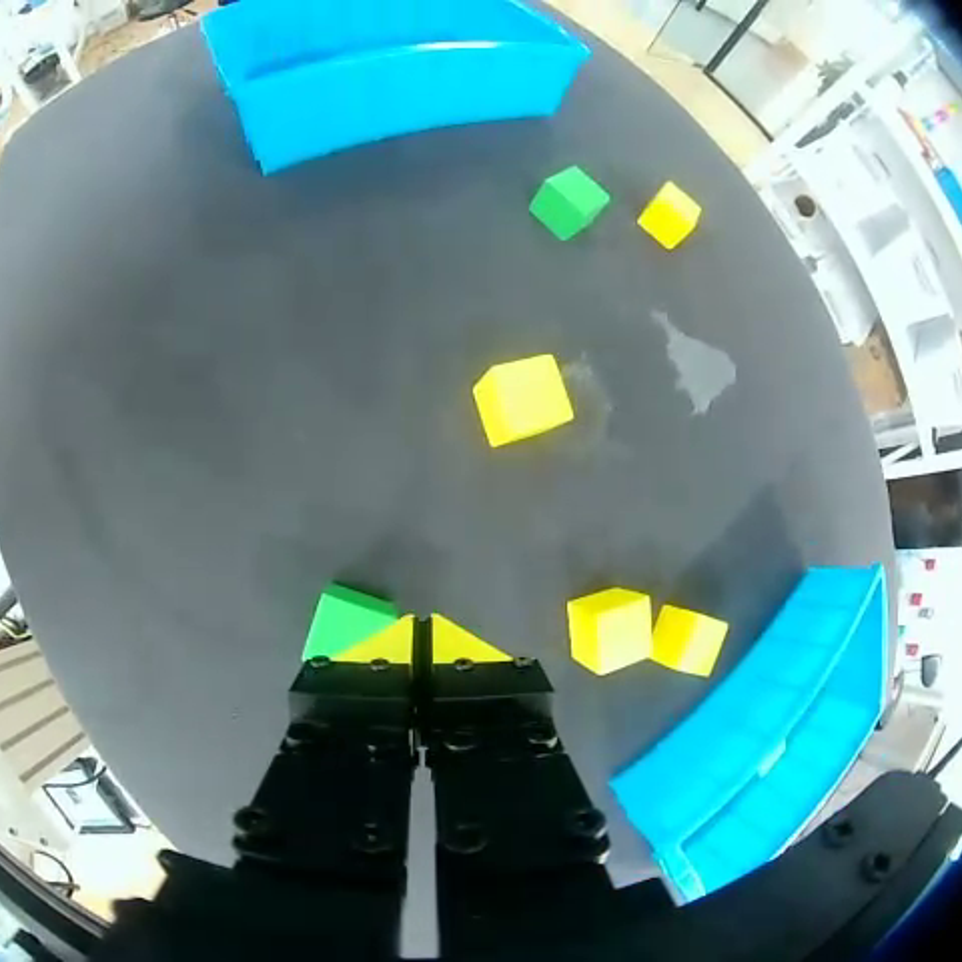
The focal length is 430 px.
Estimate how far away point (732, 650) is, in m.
0.20
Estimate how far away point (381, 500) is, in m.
0.18
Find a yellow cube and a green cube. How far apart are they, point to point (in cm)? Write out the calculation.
Yellow cube: at (520, 395), depth ≈ 16.6 cm
Green cube: at (570, 199), depth ≈ 18.7 cm
Gap in the image plane ≈ 12.1 cm
Depth gap = 18.7 − 16.6 = 2.1 cm
Total distance = √(gap in the image plane² + depth gap²) = √(12.1² + 2.1²) = 12.3 cm
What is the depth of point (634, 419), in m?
0.20
